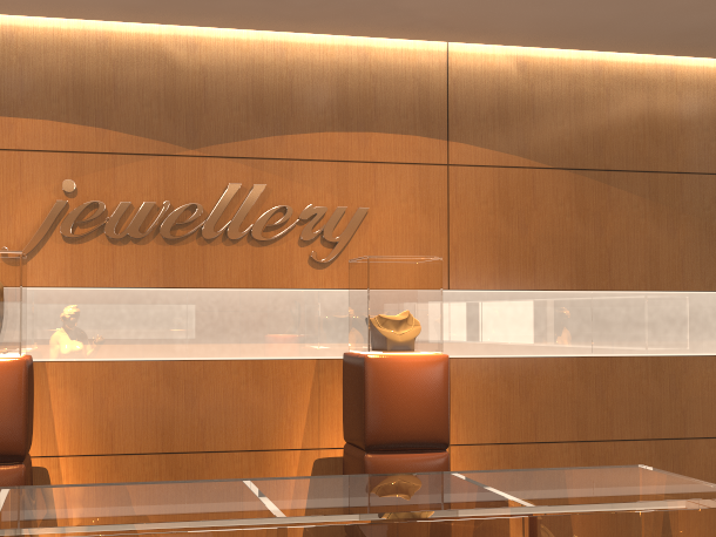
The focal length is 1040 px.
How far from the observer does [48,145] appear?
565 centimetres

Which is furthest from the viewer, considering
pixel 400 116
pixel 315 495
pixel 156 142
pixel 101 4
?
pixel 400 116

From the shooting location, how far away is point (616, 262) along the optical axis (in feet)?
21.3

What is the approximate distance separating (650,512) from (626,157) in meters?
4.23

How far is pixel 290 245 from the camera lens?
19.6 feet

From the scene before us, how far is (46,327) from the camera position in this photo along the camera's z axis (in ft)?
18.4

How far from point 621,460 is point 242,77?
3.25m

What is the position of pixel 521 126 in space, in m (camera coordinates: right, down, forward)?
(0.99, -0.87, 6.37)

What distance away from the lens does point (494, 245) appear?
6.29 meters

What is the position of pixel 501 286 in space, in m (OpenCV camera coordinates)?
(0.86, 0.11, 6.28)

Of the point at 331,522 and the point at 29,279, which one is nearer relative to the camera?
the point at 331,522

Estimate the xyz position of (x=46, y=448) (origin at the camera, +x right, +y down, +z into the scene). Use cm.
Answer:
(-169, 98, 557)

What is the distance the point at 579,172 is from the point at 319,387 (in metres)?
2.08

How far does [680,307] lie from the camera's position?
659 centimetres

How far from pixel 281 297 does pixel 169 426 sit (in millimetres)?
957

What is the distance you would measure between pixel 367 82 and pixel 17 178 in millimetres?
2072

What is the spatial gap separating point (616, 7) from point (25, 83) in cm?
319

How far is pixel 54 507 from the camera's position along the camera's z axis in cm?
249

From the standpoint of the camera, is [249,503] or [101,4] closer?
[249,503]

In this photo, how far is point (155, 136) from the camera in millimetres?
5801

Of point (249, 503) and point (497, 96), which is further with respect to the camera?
point (497, 96)

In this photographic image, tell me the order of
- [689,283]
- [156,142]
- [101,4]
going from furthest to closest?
[689,283]
[156,142]
[101,4]

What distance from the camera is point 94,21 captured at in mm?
5746
